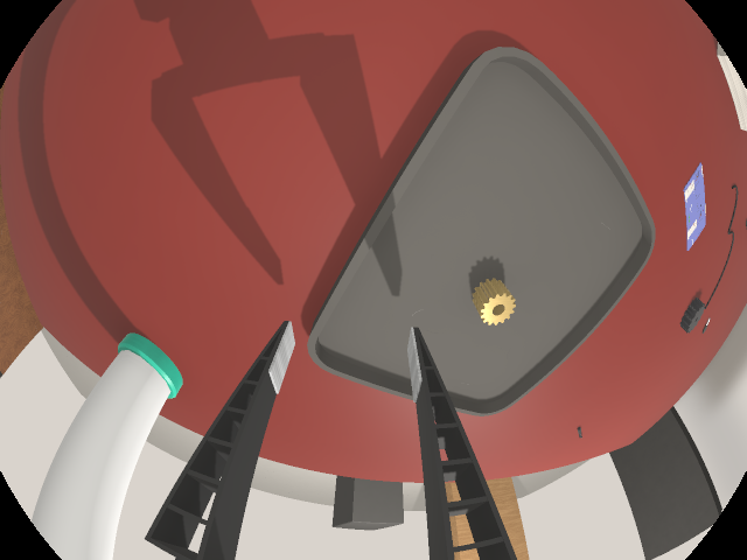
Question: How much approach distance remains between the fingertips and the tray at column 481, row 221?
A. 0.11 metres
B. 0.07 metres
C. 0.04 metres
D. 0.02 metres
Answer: D

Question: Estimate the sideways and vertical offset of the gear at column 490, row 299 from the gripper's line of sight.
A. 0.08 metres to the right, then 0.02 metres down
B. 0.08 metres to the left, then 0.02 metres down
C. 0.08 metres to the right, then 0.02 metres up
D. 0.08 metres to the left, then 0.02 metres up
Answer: C

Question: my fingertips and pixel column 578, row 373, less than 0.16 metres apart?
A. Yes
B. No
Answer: B

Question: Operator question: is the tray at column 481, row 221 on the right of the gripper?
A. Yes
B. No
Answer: A

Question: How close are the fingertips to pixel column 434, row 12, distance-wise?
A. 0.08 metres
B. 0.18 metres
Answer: B

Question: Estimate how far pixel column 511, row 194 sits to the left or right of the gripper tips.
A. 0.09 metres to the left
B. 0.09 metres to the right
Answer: B

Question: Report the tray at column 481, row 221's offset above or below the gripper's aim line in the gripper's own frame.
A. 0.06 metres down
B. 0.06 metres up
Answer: B

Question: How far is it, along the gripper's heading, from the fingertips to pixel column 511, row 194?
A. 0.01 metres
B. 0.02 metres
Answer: B

